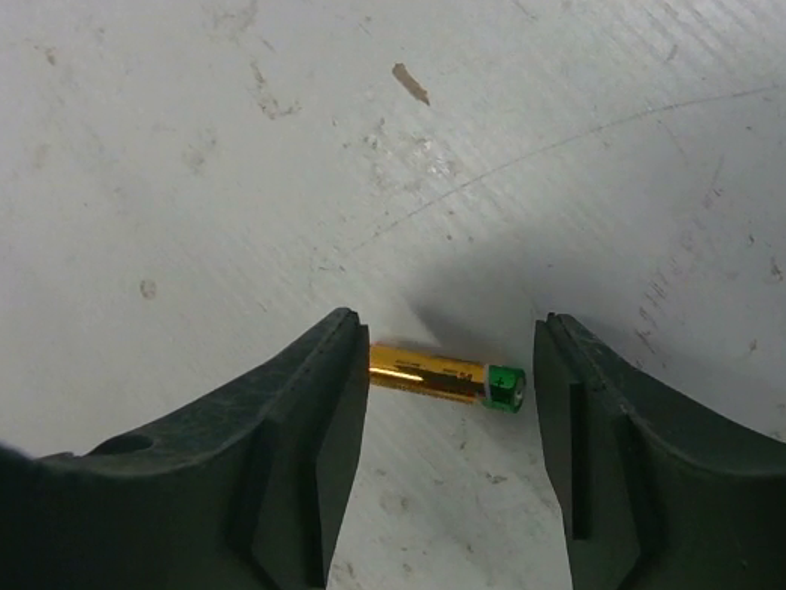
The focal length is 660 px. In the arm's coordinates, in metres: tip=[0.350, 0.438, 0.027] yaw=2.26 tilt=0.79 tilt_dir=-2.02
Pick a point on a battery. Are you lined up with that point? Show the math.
Battery: at (465, 381)
Spot straight below the gripper: (470, 309)
Offset right in the image: about 0.000 m
Offset up in the image: about -0.017 m
Image right, in the arm's axes = (cos(yaw), sin(yaw)) = (cos(2.26), sin(2.26)) = (-0.636, 0.772)
Image up, in the arm's axes = (-sin(yaw), cos(yaw)) = (-0.772, -0.636)
Move = offset right * image right + offset up * image up = 0.000 * (-0.636, 0.772) + (-0.017) * (-0.772, -0.636) = (0.013, 0.011) m
Target = tip + move = (0.350, 0.438) + (0.013, 0.011) = (0.363, 0.449) m
Length of the move = sqrt(0.013^2 + 0.011^2) = 0.017 m
Lined up (within 0.02 m)? 0.017 < 0.02, so yes
